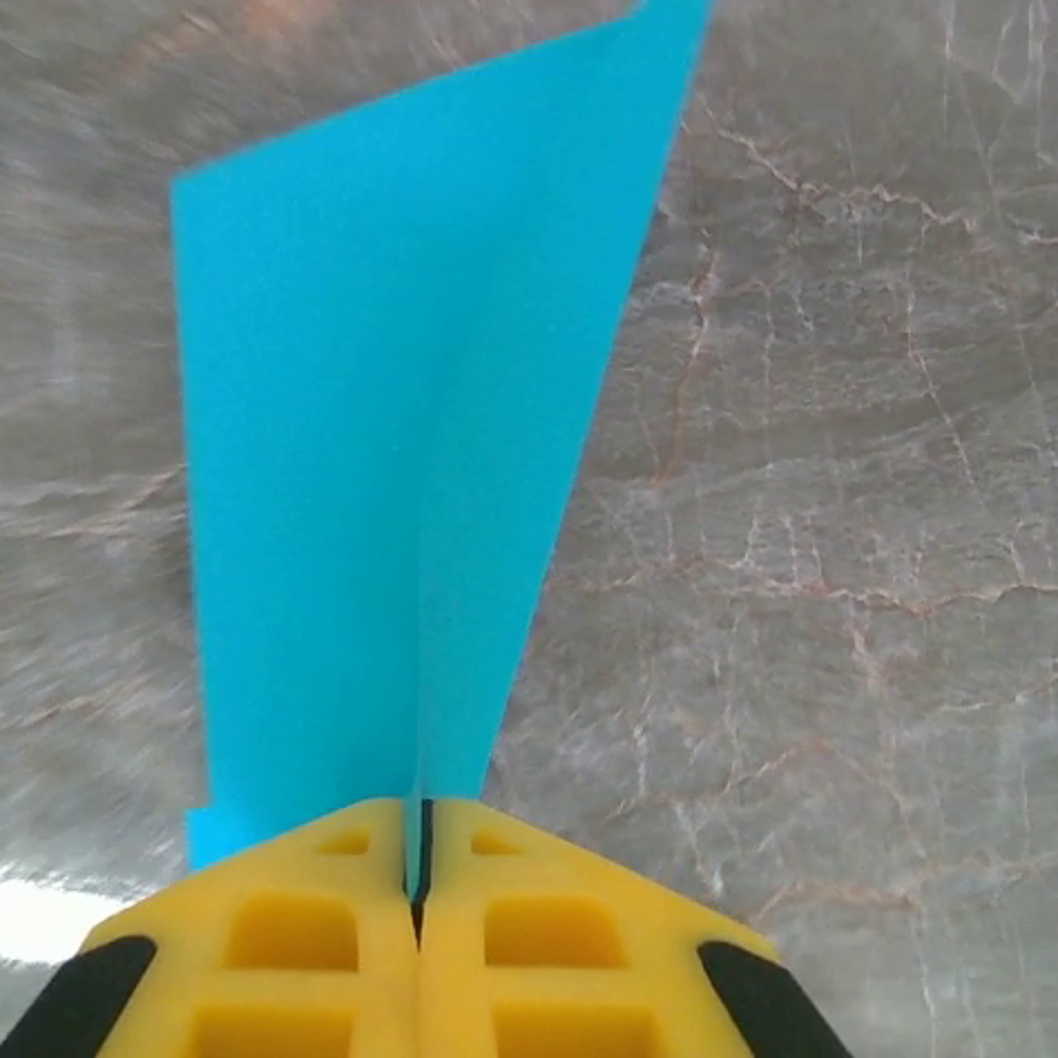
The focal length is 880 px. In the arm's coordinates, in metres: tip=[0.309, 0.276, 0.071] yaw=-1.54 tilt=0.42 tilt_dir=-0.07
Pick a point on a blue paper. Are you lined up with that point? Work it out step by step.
Blue paper: pixel (405, 271)
Spot straight below the gripper: (414, 708)
Offset right in the image ≈ -0.001 m
Offset up in the image ≈ 0.074 m
Image right, in the arm's axes = (cos(yaw), sin(yaw)) = (cos(-1.54), sin(-1.54)) = (0.031, -1.000)
Image up, in the arm's axes = (-sin(yaw), cos(yaw)) = (1.000, 0.031)
Move = offset right * image right + offset up * image up = -0.001 * (0.031, -1.000) + 0.074 * (1.000, 0.031) = (0.074, 0.003) m
Target = tip + move = (0.309, 0.276) + (0.074, 0.003) = (0.383, 0.279) m
Distance to move = sqrt(0.074^2 + 0.003^2) = 0.074 m
Lined up (within 0.02 m)? 0.074 >= 0.02, so no
